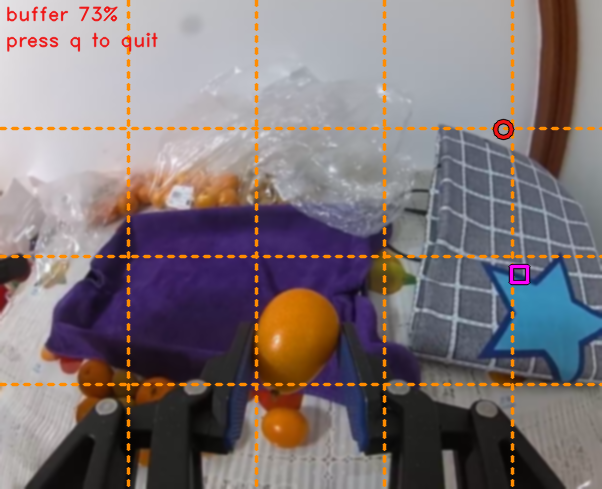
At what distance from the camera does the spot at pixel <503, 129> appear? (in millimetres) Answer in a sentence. The estimated depth of the spot at pixel <503, 129> from the camera is 435 millimetres.
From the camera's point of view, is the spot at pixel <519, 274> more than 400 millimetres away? no
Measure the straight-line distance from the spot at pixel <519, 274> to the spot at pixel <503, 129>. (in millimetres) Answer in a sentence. Measured point to point, the spot at pixel <519, 274> and the spot at pixel <503, 129> are 342 millimetres apart.
